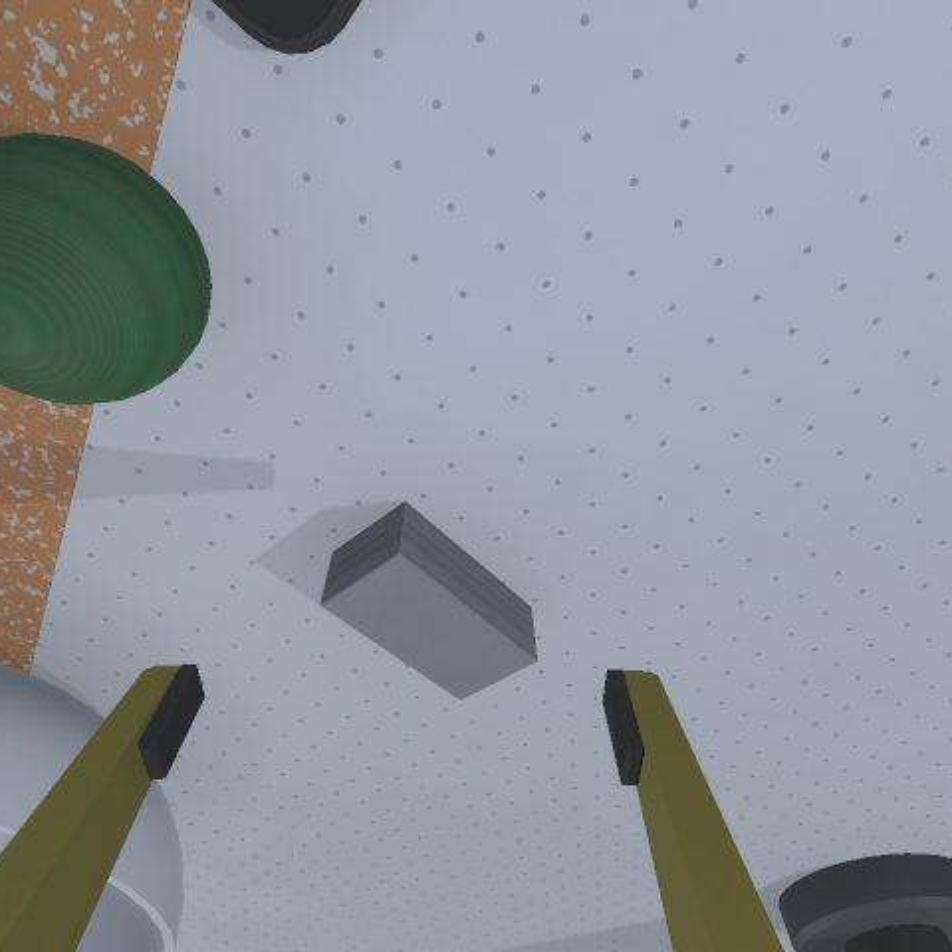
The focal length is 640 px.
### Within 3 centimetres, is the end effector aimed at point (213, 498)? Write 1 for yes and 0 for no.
0

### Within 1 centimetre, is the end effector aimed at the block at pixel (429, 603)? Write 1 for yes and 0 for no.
0

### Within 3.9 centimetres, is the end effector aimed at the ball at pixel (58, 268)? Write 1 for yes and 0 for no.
0

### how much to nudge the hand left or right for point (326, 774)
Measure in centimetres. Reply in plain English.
It comes to 4.5 centimetres left.

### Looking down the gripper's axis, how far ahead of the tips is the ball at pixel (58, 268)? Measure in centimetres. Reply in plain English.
Approx. 1.7 centimetres.

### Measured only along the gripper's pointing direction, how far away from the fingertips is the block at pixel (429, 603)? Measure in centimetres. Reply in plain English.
Looks like 5.2 centimetres.

